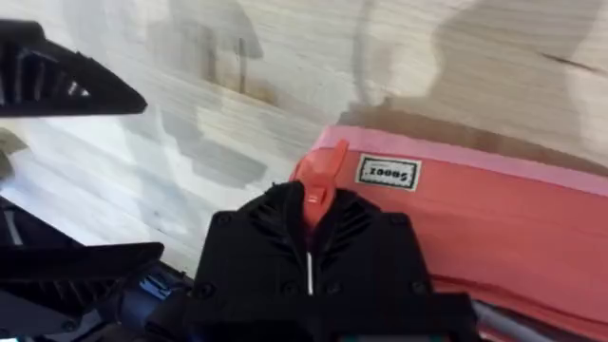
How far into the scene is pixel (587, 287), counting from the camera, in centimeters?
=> 19.2
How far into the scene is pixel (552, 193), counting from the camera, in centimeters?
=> 19.9
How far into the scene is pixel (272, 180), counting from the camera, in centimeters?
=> 32.8
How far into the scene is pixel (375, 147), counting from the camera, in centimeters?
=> 22.5
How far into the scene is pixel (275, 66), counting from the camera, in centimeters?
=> 27.1
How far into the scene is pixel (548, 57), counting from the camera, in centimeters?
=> 19.5
